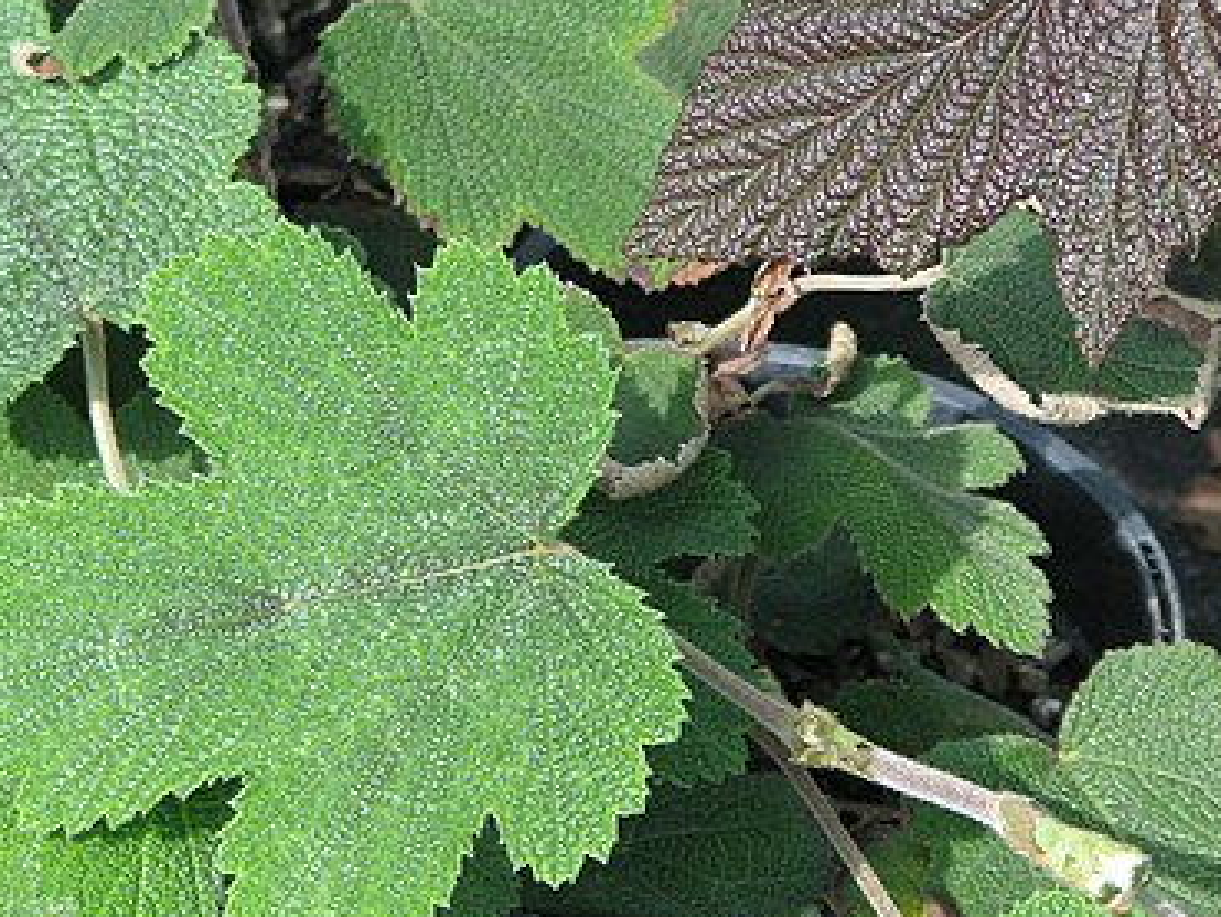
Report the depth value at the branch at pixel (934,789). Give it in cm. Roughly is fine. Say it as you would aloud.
Sixty-six centimetres
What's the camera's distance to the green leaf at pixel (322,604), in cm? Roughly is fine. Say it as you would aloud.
Sixty-four centimetres
